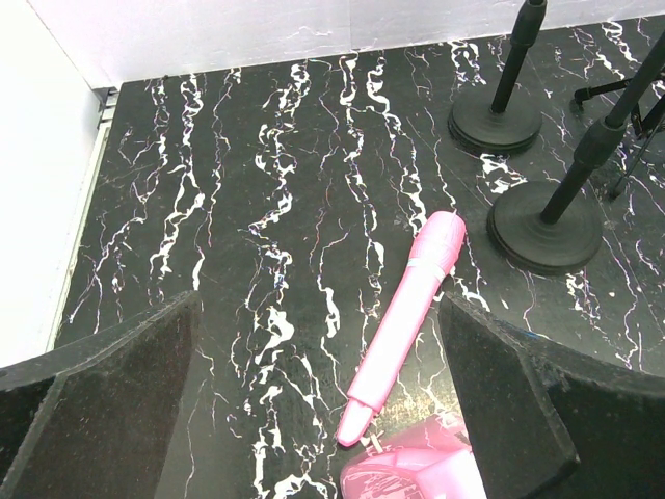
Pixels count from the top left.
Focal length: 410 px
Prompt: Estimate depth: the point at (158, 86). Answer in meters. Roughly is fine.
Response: Approximately 0.60 m.

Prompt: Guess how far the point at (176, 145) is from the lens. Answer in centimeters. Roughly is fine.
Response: Depth: 54 cm.

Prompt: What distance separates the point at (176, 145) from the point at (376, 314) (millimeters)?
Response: Around 352 mm, point to point.

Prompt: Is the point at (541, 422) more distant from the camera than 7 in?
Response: No

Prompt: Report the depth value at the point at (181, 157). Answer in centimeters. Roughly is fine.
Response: Roughly 53 cm.

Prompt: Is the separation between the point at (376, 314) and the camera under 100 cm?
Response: Yes

